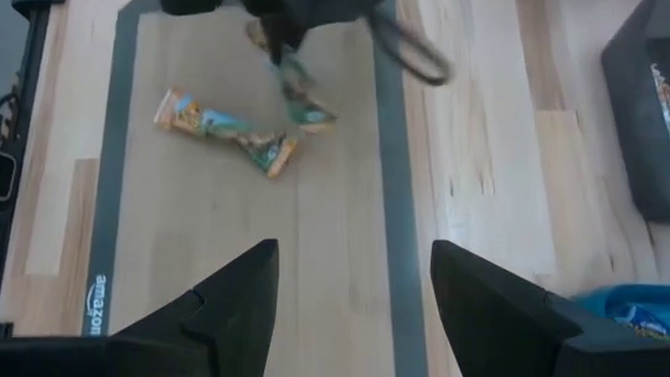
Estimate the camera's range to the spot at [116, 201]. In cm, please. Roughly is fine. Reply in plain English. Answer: The spot at [116, 201] lies at roughly 37 centimeters from the camera.
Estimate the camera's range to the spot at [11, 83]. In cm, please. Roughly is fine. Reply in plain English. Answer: The spot at [11, 83] lies at roughly 40 centimeters from the camera.
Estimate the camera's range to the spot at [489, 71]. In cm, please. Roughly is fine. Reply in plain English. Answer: The spot at [489, 71] lies at roughly 39 centimeters from the camera.
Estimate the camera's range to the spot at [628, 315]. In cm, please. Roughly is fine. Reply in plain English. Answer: The spot at [628, 315] lies at roughly 29 centimeters from the camera.
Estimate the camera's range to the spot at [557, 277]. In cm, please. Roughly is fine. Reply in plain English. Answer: The spot at [557, 277] lies at roughly 34 centimeters from the camera.
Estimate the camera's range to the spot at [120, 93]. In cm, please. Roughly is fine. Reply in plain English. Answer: The spot at [120, 93] lies at roughly 40 centimeters from the camera.
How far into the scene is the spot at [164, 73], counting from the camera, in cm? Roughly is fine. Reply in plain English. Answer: In camera coordinates, the spot at [164, 73] has a depth of 40 centimeters.
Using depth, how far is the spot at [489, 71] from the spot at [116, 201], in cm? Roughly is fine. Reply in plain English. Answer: The spot at [489, 71] and the spot at [116, 201] sit about 38 centimeters from each other.
